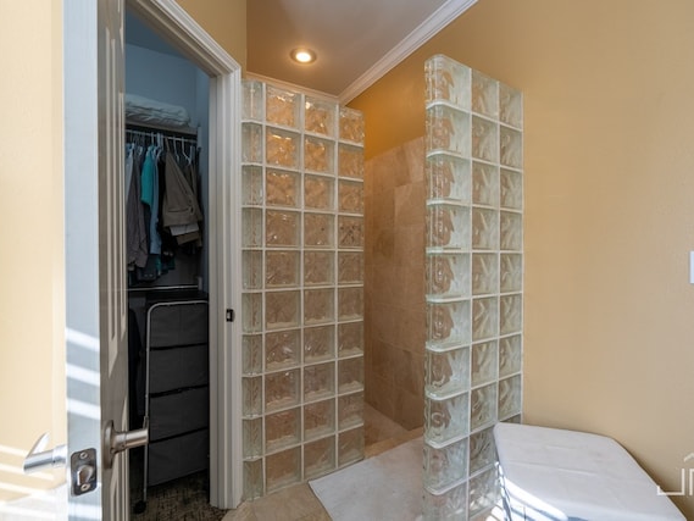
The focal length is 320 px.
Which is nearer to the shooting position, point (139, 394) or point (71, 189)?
point (71, 189)

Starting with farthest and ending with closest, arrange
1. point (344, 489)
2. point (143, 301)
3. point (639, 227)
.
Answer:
point (143, 301)
point (344, 489)
point (639, 227)

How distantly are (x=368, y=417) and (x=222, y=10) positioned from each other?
112 inches

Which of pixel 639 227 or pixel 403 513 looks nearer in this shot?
pixel 639 227

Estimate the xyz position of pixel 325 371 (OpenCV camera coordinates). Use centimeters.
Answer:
(-12, 63, 183)

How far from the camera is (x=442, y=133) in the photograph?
126 cm

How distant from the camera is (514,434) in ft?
4.21

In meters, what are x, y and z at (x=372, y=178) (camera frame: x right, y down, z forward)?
(0.22, -0.69, 2.74)

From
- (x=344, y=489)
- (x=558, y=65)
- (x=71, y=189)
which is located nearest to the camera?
(x=71, y=189)

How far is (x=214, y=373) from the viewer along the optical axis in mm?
1641

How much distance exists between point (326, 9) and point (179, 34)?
1032mm

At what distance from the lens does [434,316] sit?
50.7 inches

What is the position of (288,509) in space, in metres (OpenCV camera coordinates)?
(-0.28, 1.18, 1.55)

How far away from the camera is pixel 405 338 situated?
7.91 feet

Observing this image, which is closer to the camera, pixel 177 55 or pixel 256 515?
pixel 256 515

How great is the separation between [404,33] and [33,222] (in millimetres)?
2315

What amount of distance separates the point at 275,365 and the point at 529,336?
126cm

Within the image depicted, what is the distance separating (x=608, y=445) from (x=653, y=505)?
0.96 ft

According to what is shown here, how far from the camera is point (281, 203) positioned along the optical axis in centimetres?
169

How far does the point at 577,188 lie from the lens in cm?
135

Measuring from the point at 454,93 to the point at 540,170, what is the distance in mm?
550

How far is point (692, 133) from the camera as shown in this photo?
1.05 metres

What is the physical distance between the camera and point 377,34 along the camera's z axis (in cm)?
220
